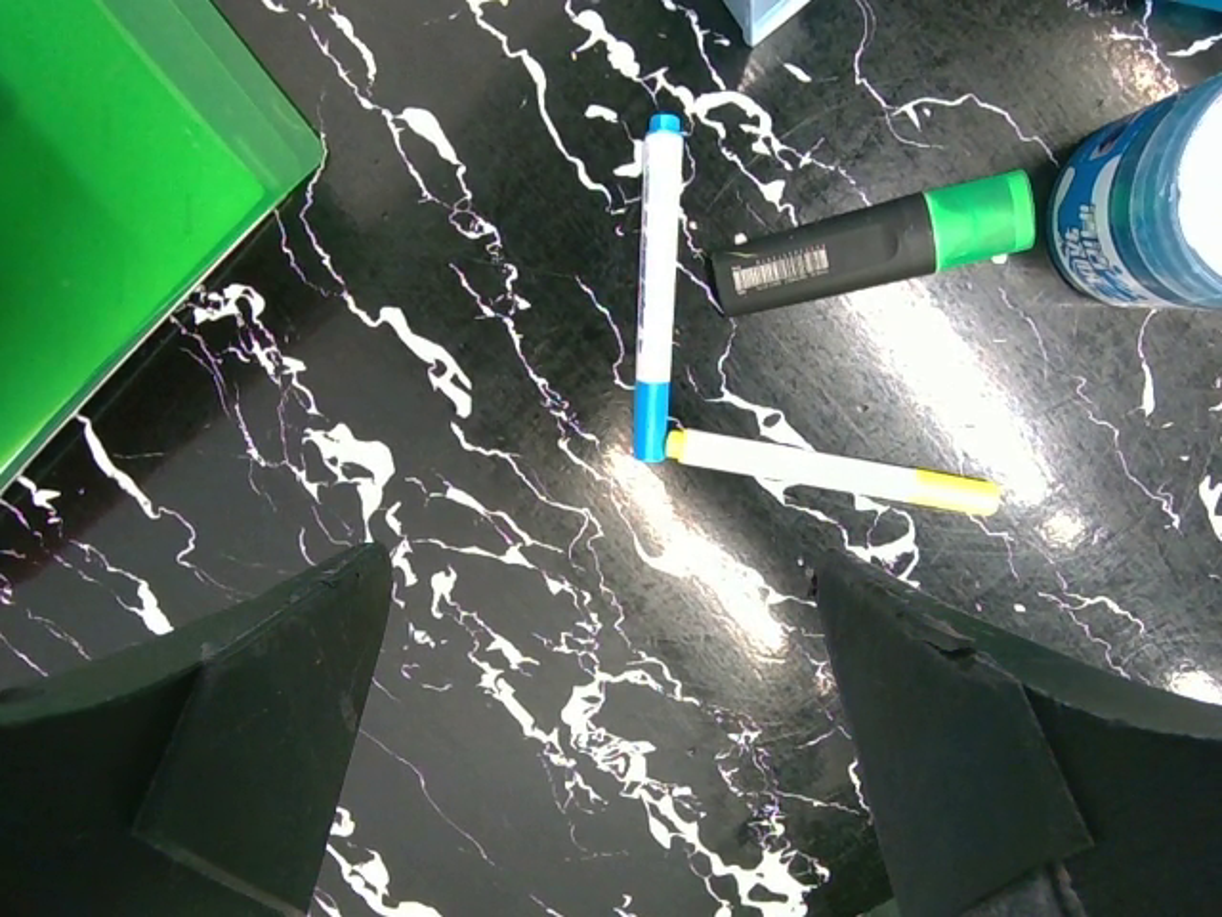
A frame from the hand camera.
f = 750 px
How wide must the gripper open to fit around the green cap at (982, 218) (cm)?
I'd estimate 3.2 cm.

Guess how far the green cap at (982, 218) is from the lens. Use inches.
Approximately 9.6 in.

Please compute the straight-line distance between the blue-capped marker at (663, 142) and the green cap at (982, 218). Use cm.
Approximately 11.0 cm.

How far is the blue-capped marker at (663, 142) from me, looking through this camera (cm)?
Approximately 25.7 cm.

